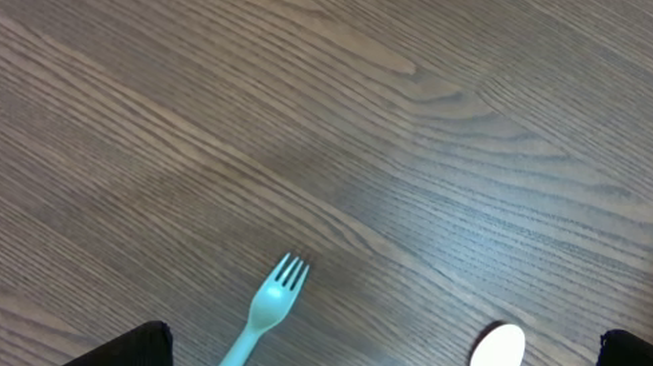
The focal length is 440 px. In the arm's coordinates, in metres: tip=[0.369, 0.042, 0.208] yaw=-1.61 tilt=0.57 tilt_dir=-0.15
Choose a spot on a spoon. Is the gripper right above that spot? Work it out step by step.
Spoon: at (498, 354)
Spot straight below the gripper: (363, 271)
Gap right in the image ≈ 0.096 m
Gap up in the image ≈ -0.057 m
Image right, in the arm's axes = (cos(yaw), sin(yaw)) = (cos(-1.61), sin(-1.61)) = (-0.039, -0.999)
Image up, in the arm's axes = (-sin(yaw), cos(yaw)) = (0.999, -0.039)
Move = gap right × image right + gap up × image up = 0.096 × (-0.039, -0.999) + (-0.057) × (0.999, -0.039) = (-0.061, -0.094) m
Target = tip + move = (0.369, 0.042) + (-0.061, -0.094) = (0.308, -0.052) m
Distance to move = √((-0.061)² + (-0.094)²) = 0.112 m
Lined up (within 0.02 m)? 0.112 ≥ 0.02, so no
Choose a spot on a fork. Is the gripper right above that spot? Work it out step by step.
Fork: at (277, 291)
Spot straight below the gripper: (363, 271)
Gap right in the image ≈ -0.058 m
Gap up in the image ≈ -0.014 m
Image right, in the arm's axes = (cos(yaw), sin(yaw)) = (cos(-1.61), sin(-1.61)) = (-0.039, -0.999)
Image up, in the arm's axes = (-sin(yaw), cos(yaw)) = (0.999, -0.039)
Move = gap right × image right + gap up × image up = -0.058 × (-0.039, -0.999) + (-0.014) × (0.999, -0.039) = (-0.012, 0.058) m
Target = tip + move = (0.369, 0.042) + (-0.012, 0.058) = (0.357, 0.100) m
Distance to move = √((-0.012)² + 0.058²) = 0.059 m
Lined up (within 0.02 m)? 0.059 ≥ 0.02, so no
